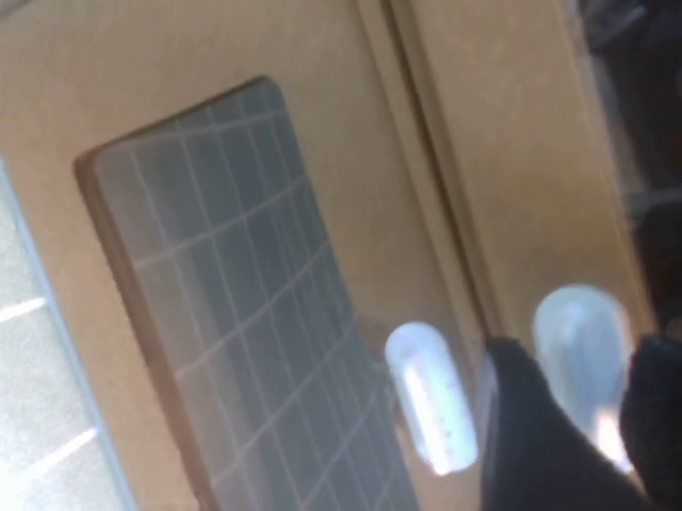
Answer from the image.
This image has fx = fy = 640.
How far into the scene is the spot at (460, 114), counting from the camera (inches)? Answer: 5.6
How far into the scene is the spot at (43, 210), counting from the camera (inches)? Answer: 7.9
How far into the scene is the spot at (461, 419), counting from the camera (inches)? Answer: 6.3
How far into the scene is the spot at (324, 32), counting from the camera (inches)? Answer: 6.0
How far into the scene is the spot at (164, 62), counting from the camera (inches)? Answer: 6.8
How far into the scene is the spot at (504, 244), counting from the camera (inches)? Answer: 5.7
